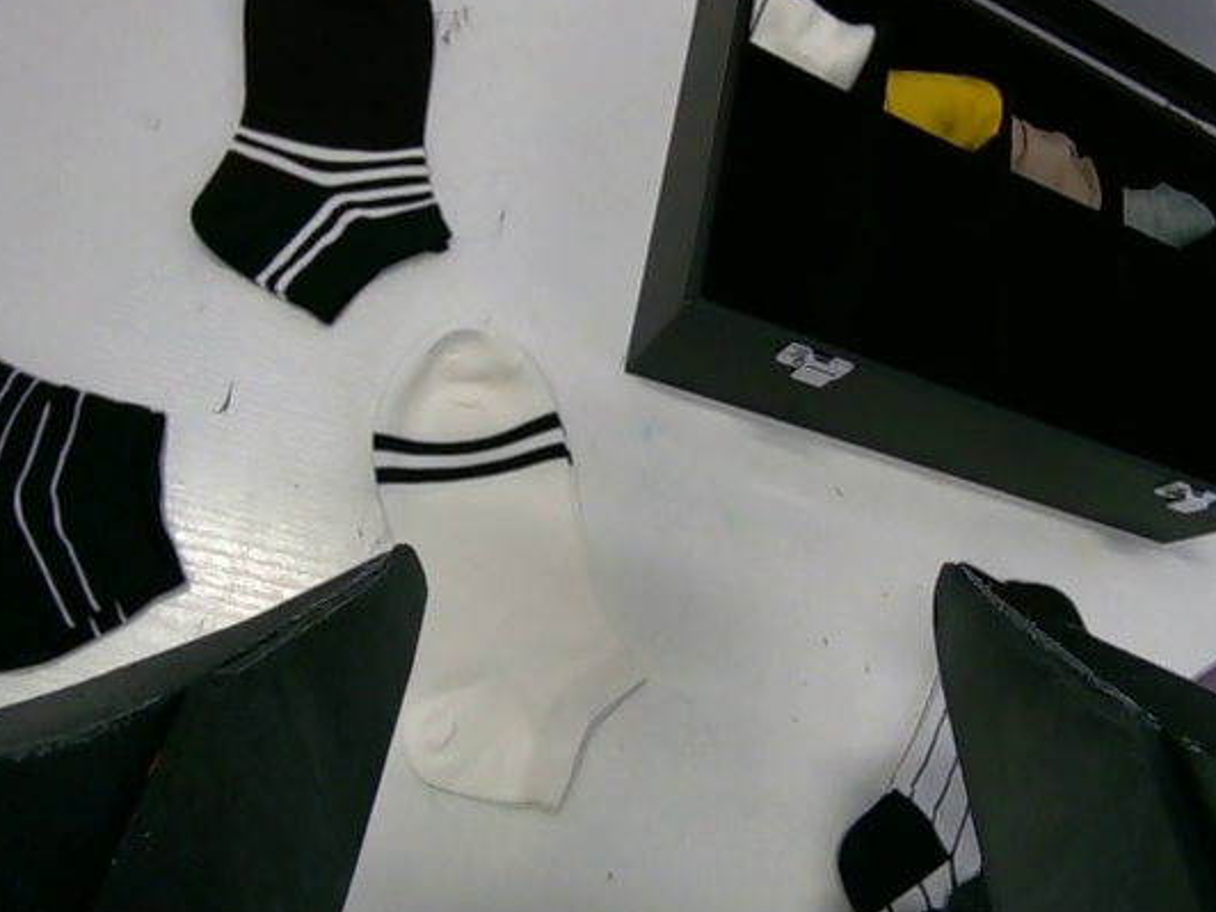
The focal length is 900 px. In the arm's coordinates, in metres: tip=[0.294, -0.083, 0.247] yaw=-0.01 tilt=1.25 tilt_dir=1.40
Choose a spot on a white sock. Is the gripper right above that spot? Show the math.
White sock: at (794, 30)
Going straight down, the gripper lands at: (441, 687)
Error right in the image ~ 0.133 m
Error up in the image ~ 0.333 m
Image right, in the arm's axes = (cos(yaw), sin(yaw)) = (cos(-0.01), sin(-0.01)) = (1.000, -0.010)
Image up, in the arm's axes = (-sin(yaw), cos(yaw)) = (0.010, 1.000)
Move = error right * image right + error up * image up = 0.133 * (1.000, -0.010) + 0.333 * (0.010, 1.000) = (0.136, 0.332) m
Target = tip + move = (0.294, -0.083) + (0.136, 0.332) = (0.430, 0.249) m
Distance to move = sqrt(0.136**2 + 0.332**2) = 0.359 m
Lined up (within 0.02 m)? 0.359 >= 0.02, so no
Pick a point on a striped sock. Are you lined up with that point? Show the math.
Striped sock: at (78, 545)
Going straight down, the gripper lands at: (441, 687)
Error right in the image ~ -0.128 m
Error up in the image ~ 0.042 m
Image right, in the arm's axes = (cos(yaw), sin(yaw)) = (cos(-0.01), sin(-0.01)) = (1.000, -0.010)
Image up, in the arm's axes = (-sin(yaw), cos(yaw)) = (0.010, 1.000)
Move = error right * image right + error up * image up = -0.128 * (1.000, -0.010) + 0.042 * (0.010, 1.000) = (-0.128, 0.043) m
Target = tip + move = (0.294, -0.083) + (-0.128, 0.043) = (0.166, -0.040) m
Distance to move = sqrt((-0.128)**2 + 0.043**2) = 0.135 m
Lined up (within 0.02 m)? 0.135 >= 0.02, so no
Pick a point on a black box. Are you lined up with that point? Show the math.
Black box: at (860, 282)
Going straight down, the gripper lands at: (441, 687)
Error right in the image ~ 0.178 m
Error up in the image ~ 0.206 m
Image right, in the arm's axes = (cos(yaw), sin(yaw)) = (cos(-0.01), sin(-0.01)) = (1.000, -0.010)
Image up, in the arm's axes = (-sin(yaw), cos(yaw)) = (0.010, 1.000)
Move = error right * image right + error up * image up = 0.178 * (1.000, -0.010) + 0.206 * (0.010, 1.000) = (0.180, 0.204) m
Target = tip + move = (0.294, -0.083) + (0.180, 0.204) = (0.474, 0.121) m
Distance to move = sqrt(0.180**2 + 0.204**2) = 0.272 m
Lined up (within 0.02 m)? 0.272 >= 0.02, so no
